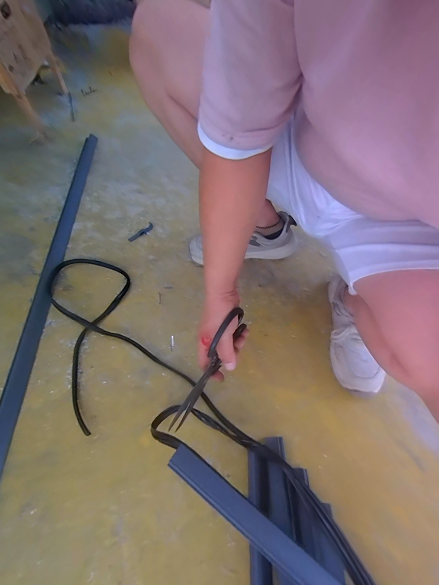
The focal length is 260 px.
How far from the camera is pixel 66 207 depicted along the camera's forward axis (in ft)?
2.390

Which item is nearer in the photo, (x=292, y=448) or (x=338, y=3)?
(x=338, y=3)

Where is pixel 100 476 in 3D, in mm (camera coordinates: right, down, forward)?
(-192, 297, 420)

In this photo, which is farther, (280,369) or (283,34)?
(280,369)

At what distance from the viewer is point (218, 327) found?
36.9cm

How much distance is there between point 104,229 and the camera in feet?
2.290

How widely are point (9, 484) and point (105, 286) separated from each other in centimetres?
37.6

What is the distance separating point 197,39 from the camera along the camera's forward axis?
0.400 metres

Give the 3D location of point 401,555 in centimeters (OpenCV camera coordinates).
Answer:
(27.0, 39.1, 38.7)

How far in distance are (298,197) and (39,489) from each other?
0.628m

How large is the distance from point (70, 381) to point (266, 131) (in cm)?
52.1

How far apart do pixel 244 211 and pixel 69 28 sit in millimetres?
1664

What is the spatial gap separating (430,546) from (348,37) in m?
0.634

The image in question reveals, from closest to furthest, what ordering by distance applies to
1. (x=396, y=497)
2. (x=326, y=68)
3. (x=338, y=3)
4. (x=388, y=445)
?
(x=338, y=3)
(x=326, y=68)
(x=396, y=497)
(x=388, y=445)

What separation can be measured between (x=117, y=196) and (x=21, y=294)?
0.374m

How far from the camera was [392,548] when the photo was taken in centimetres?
39.0

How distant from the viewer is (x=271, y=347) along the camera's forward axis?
21.42 inches

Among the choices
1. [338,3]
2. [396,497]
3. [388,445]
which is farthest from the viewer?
[388,445]

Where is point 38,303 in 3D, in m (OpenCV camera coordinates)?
(-0.390, 0.024, 0.562)

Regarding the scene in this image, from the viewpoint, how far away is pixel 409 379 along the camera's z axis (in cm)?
22.7

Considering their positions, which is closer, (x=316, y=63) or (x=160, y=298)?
(x=316, y=63)

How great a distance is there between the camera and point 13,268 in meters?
0.617

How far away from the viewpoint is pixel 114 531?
390 mm
